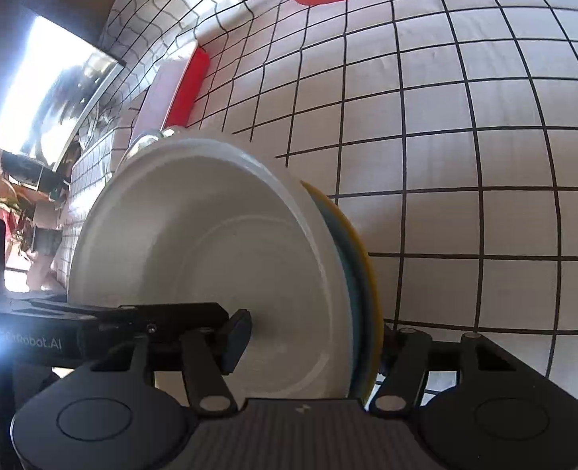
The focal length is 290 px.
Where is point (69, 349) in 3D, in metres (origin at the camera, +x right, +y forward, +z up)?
(-0.079, 0.079, -0.039)

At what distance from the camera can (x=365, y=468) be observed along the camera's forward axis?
35mm

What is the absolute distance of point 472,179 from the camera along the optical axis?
15.0 centimetres

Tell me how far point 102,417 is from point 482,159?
20.3 cm

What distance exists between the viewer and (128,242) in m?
0.136

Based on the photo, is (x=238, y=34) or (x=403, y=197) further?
(x=238, y=34)

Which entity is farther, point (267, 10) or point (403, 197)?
point (267, 10)

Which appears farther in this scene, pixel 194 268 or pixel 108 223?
pixel 194 268

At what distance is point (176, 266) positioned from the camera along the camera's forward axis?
0.532ft

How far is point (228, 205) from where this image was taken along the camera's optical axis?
137 millimetres

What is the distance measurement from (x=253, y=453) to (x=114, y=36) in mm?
669

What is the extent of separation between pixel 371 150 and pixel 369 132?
15mm

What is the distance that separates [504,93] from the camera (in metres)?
0.141

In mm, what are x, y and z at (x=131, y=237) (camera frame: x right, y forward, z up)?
(-79, 136, -1)

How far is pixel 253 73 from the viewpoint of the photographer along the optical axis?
0.979 feet

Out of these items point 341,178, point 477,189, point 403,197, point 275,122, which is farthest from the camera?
point 275,122

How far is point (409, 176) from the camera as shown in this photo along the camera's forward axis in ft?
0.577

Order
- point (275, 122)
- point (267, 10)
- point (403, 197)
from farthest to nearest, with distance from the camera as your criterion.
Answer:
1. point (267, 10)
2. point (275, 122)
3. point (403, 197)

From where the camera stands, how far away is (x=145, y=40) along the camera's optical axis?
43.0cm

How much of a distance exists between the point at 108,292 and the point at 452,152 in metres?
0.212

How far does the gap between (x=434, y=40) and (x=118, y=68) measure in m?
0.476

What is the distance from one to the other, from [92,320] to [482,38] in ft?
0.944

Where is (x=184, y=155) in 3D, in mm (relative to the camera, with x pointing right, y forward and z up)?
(-42, 112, 32)
